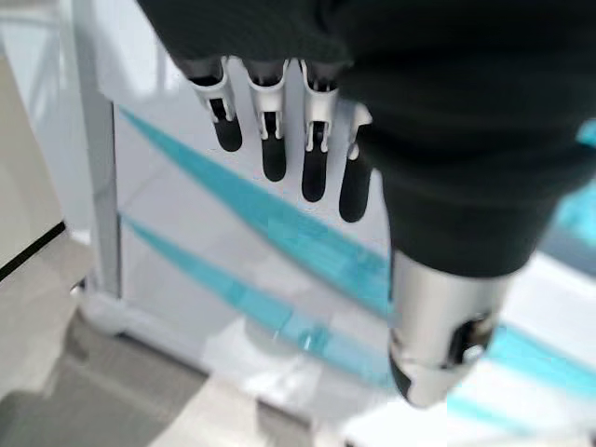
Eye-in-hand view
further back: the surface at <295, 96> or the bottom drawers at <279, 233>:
the bottom drawers at <279, 233>
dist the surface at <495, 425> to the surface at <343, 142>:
26.8 centimetres
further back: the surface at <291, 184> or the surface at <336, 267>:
the surface at <336, 267>
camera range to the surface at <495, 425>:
24.3 centimetres
